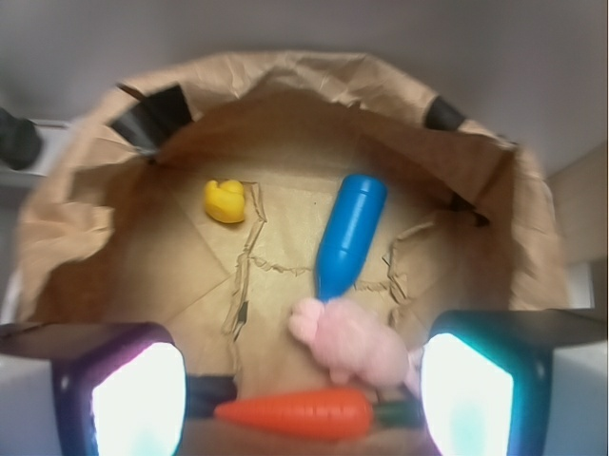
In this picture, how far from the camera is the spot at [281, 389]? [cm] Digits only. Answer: 20.6
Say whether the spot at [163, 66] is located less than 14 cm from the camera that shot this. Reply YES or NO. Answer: NO
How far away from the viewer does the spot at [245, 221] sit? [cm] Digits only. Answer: 23.7
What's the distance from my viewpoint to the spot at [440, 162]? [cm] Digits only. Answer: 18.3
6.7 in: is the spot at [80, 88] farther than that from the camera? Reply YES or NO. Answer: YES
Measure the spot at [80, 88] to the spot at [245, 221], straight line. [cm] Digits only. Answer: 17.7
